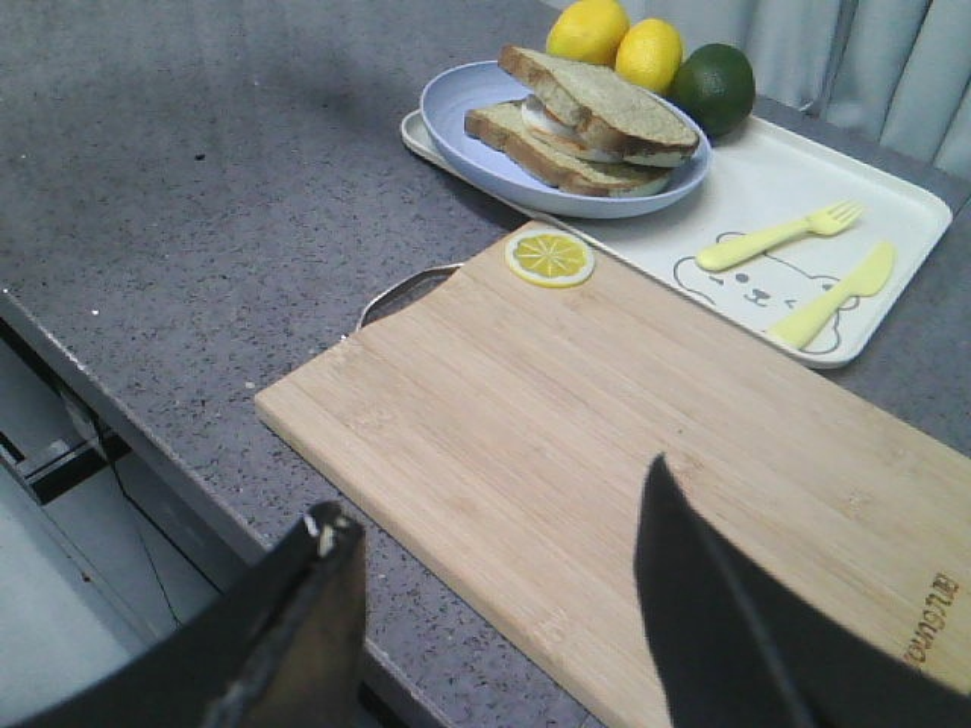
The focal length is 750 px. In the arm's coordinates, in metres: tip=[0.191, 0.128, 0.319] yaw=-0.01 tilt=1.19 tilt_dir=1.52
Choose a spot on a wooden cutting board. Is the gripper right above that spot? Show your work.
Wooden cutting board: at (607, 457)
Spot straight below the gripper: below the image
Offset right in the image ≈ 0.076 m
Offset up in the image ≈ 0.175 m
Image right, in the arm's axes = (cos(yaw), sin(yaw)) = (cos(-0.01), sin(-0.01)) = (1.000, -0.010)
Image up, in the arm's axes = (-sin(yaw), cos(yaw)) = (0.010, 1.000)
Move = offset right × image right + offset up × image up = 0.076 × (1.000, -0.010) + 0.175 × (0.010, 1.000) = (0.078, 0.174) m
Goal = tip + move = (0.191, 0.128) + (0.078, 0.174) = (0.269, 0.302) m
Length of the move = √(0.078² + 0.174²) = 0.191 m
Lined up (within 0.02 m)? 0.191 ≥ 0.02, so no
